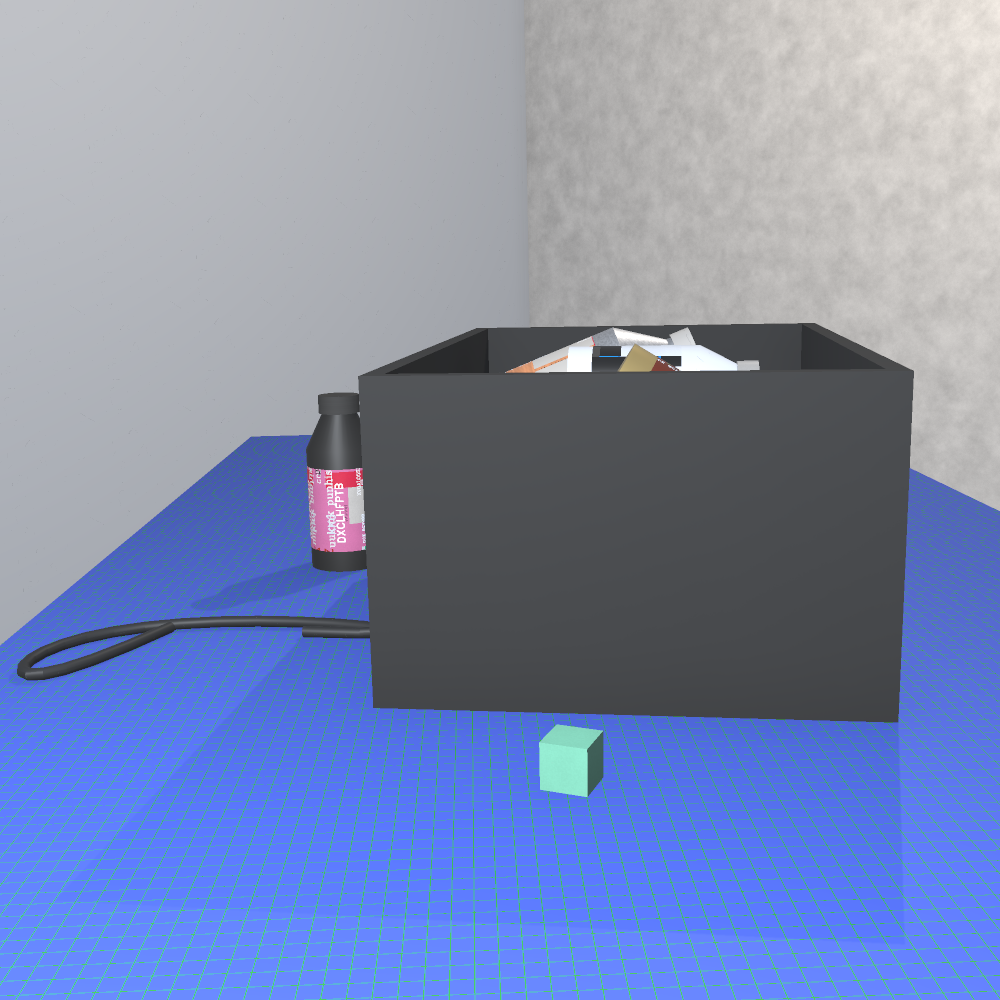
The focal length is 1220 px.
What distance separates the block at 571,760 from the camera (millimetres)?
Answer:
Roughly 515 mm.
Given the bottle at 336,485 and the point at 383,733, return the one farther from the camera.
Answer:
The bottle at 336,485.
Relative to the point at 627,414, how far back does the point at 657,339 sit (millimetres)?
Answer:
Roughly 241 mm.
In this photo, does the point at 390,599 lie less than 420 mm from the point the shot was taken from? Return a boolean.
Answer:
False
